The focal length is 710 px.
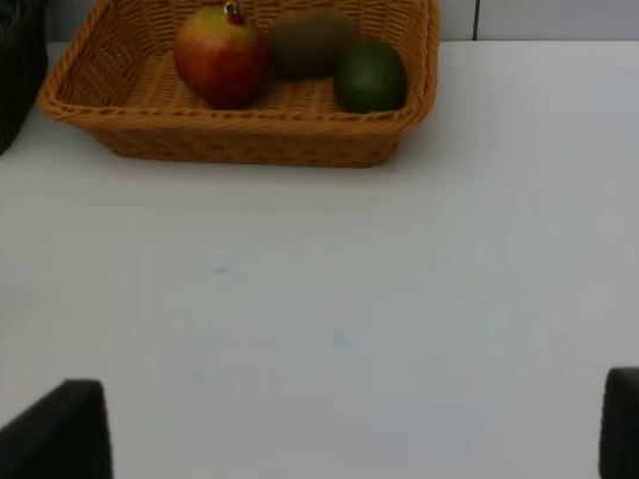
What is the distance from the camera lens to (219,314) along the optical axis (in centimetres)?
47.1

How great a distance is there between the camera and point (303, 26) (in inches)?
23.71

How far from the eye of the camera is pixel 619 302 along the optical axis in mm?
454

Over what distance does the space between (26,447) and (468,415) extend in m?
0.344

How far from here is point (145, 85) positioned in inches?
25.31

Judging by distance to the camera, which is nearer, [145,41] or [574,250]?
[574,250]

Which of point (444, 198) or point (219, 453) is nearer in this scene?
point (219, 453)

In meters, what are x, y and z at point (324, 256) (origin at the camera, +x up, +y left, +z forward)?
(-0.012, -0.004, 0.499)

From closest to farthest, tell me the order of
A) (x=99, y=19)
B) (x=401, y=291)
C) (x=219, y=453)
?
(x=219, y=453), (x=401, y=291), (x=99, y=19)

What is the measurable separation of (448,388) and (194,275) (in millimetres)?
191

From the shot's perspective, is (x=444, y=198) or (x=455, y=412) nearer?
(x=455, y=412)

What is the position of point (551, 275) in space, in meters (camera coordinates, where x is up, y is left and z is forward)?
(-0.024, -0.155, 0.474)

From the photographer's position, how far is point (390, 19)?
0.633 metres

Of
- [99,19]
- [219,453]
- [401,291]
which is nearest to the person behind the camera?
[219,453]

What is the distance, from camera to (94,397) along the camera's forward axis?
0.116m

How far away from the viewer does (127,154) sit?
1.898 feet

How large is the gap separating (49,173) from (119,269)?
0.134 metres

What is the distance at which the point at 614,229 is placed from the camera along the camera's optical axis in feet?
1.633

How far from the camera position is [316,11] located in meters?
0.619

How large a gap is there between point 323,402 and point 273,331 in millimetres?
62

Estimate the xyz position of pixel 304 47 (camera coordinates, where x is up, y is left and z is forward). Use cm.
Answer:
(16.3, 1.2, 60.0)

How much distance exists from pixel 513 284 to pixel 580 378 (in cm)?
7.7

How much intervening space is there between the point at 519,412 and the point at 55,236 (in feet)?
1.146
